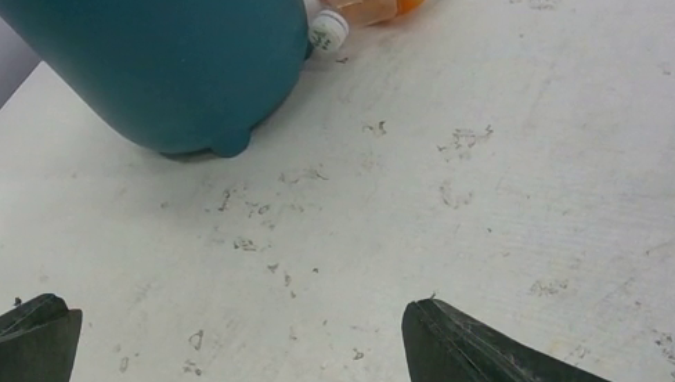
z offset the spot at pixel x=85, y=204 from the spot at pixel x=208, y=90	90 millimeters
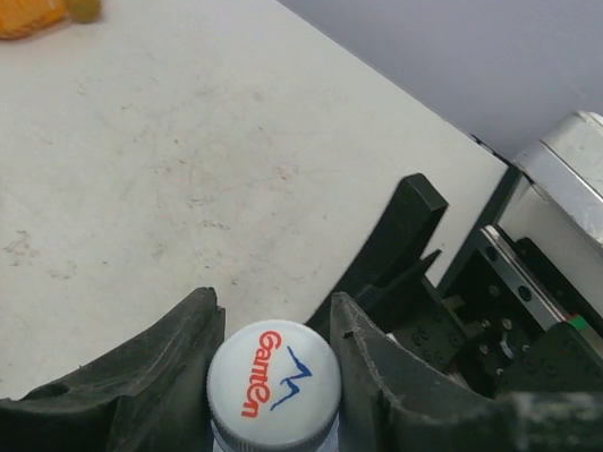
z offset the spot at pixel x=68, y=64 from the spot at pixel x=329, y=364	466 millimeters
